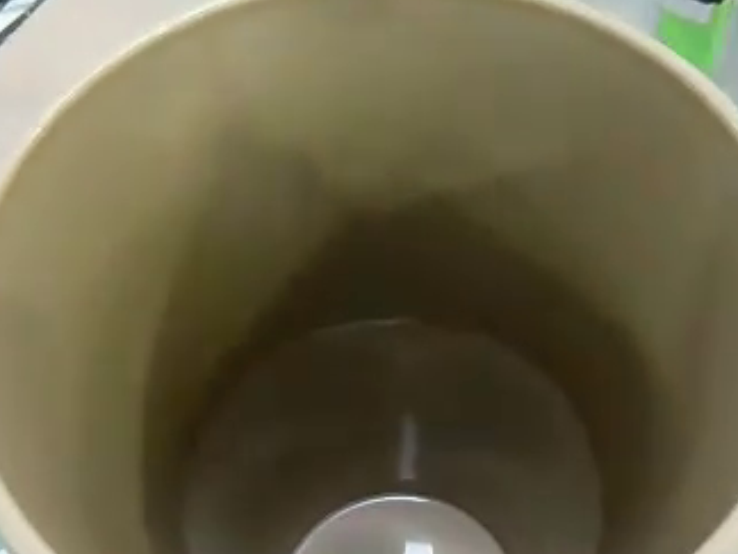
Prompt: Let me know the depth of the surface at <87, 126>. Answer in m.
Response: 0.103 metres

Prompt: does the surface at <682, 190> sit closer to the lens than the surface at <217, 288> does
Response: yes

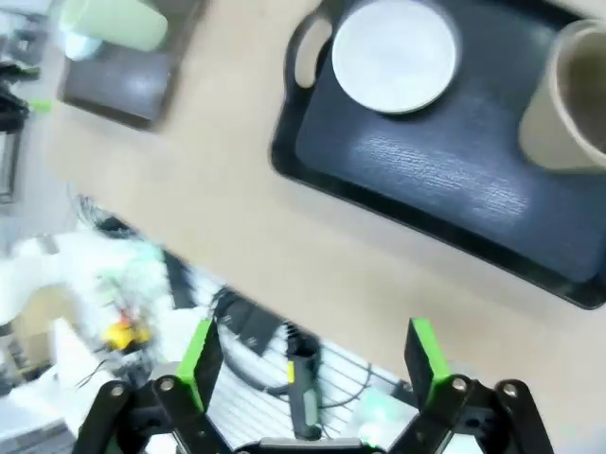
Prompt: Let me know the depth of the surface at <61, 342>. Answer in m.
Response: 0.912 metres

Prompt: does the surface at <481, 106> sit closer to the lens than the surface at <303, 221> does
Response: yes

